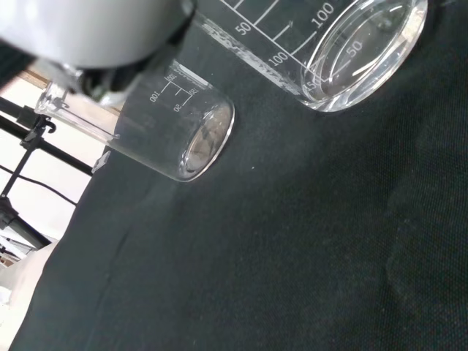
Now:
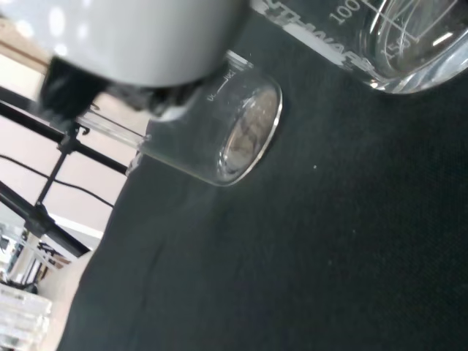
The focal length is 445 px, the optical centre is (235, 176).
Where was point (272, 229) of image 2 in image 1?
[219, 212]
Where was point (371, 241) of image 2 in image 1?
[282, 217]
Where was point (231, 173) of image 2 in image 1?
[190, 172]
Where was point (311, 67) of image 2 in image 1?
[257, 91]
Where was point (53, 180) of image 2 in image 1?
[18, 175]
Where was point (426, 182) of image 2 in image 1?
[318, 178]
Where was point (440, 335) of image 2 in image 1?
[312, 269]
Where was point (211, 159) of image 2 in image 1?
[175, 159]
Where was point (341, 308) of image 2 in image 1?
[259, 261]
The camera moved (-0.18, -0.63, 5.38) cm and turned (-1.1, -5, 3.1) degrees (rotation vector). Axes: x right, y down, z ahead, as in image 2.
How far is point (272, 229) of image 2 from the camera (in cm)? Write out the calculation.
Match in image 1: (219, 212)
Lens distortion: small
With the camera's turn undone = (219, 212) rotated by (1.1, 5, -3.1) degrees = (260, 203)
Disparity in y = 203 - 229 = -26 px
Pixels from centre = 203 - 176 = 27 px
Depth = (focal length * move down - pixels from centre * move ahead) / disparity = (445 * (-0.63) - 27 * 5.38) / (-26) = (-280.35 - 145.26) / (-26) = -425.61 / (-26) = 16.4 cm
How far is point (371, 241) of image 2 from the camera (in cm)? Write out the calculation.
Match in image 1: (282, 217)
Lens distortion: small
With the camera's turn undone = (282, 217) rotated by (1.1, 5, -3.1) degrees = (324, 205)
Disparity in x = 324 - 371 = -47 px
Pixels from centre = 324 - 235 = 89 px
Depth = (focal length * move right - pixels from centre * move ahead) / disparity = (445 * (-0.18) - 89 * 5.38) / (-47) = (-80.1 - 478.82) / (-47) = -558.92 / (-47) = 11.9 cm
